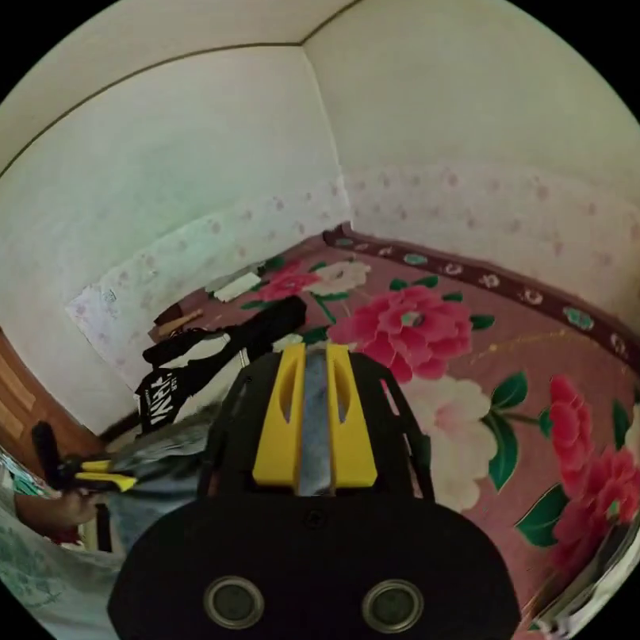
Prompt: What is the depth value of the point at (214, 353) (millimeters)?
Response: 805

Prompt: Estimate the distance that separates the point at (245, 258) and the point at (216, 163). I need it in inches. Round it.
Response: 28

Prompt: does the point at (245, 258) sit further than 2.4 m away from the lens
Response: no

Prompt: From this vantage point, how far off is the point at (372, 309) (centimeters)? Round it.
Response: 94

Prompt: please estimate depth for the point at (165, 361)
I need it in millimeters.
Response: 910

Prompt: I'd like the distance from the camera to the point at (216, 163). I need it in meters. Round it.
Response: 1.20

